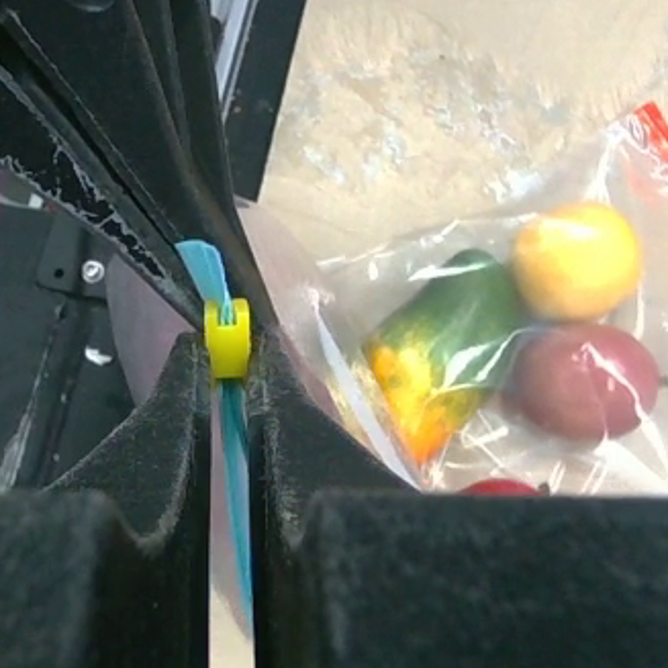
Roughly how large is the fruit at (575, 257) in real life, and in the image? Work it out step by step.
Physical size ≈ 5.7 cm
Edge pixels: (555, 211), (602, 316)
Apparent size = √((602 - 555)² + (316 - 211)²) = 115 px
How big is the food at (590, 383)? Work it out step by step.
Physical size ≈ 6.8 cm
Edge pixels: (513, 383), (660, 383)
Apparent size = 660 - 513 = 147 px
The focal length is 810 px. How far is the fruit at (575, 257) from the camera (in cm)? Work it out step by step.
Distance from the camera = focal length · physical size / apparent size = 810 · 5.7 / 115 = 40.1 cm
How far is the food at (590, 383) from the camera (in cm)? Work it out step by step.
Distance from the camera = focal length · physical size / apparent size = 810 · 6.8 / 147 = 37.5 cm
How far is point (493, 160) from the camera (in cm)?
47.6
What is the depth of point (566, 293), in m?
0.389
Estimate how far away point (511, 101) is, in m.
0.487
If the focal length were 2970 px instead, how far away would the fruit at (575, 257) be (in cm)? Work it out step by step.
Distance from the camera = focal length · physical size / apparent size = 2970 · 5.7 / 115 = 147.2 cm
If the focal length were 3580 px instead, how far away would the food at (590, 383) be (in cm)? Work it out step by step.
Distance from the camera = focal length · physical size / apparent size = 3580 · 6.8 / 147 = 165.6 cm
